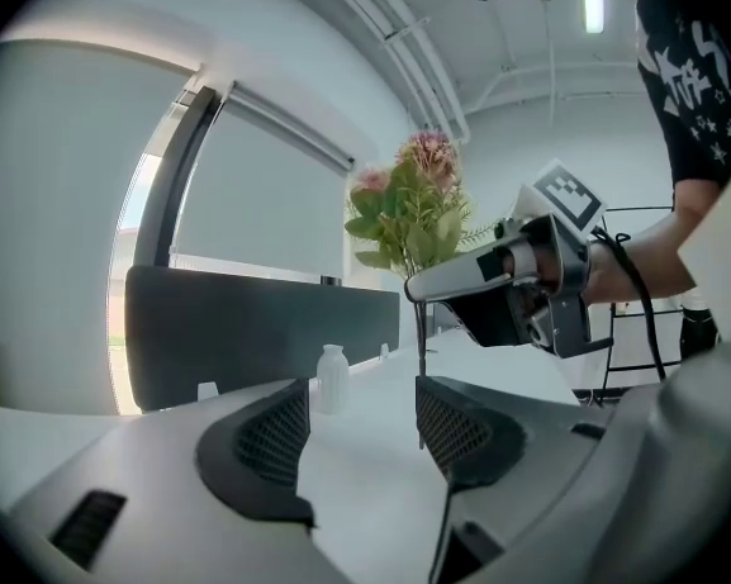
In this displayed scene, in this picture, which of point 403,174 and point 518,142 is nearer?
point 403,174

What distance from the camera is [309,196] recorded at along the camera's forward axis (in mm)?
749

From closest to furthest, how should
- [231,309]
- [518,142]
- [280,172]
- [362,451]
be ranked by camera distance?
1. [362,451]
2. [231,309]
3. [280,172]
4. [518,142]

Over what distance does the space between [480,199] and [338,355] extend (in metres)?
2.137

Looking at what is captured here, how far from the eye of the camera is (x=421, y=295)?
0.497 feet

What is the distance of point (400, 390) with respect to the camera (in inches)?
16.23

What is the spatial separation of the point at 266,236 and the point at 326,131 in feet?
1.942

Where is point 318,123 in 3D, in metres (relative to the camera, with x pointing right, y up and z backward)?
(-0.208, 0.754, -0.671)

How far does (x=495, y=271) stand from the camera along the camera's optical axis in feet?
0.412

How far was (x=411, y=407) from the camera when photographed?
336 millimetres

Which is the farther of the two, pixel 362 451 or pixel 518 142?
pixel 518 142

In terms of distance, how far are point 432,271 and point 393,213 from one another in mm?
62

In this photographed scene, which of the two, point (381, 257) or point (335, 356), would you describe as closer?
point (381, 257)

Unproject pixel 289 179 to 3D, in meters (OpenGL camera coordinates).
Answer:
(-0.304, 0.452, -0.667)

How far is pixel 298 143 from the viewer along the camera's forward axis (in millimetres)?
688

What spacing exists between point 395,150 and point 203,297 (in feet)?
4.191

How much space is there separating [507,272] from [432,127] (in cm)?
227.0

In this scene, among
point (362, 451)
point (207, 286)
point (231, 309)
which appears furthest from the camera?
point (231, 309)

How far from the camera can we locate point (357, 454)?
210mm

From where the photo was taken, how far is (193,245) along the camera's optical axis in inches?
16.45

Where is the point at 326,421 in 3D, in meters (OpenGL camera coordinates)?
(-0.066, -0.221, -0.287)

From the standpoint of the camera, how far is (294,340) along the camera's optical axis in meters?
0.400

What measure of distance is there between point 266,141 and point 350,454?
0.948 metres
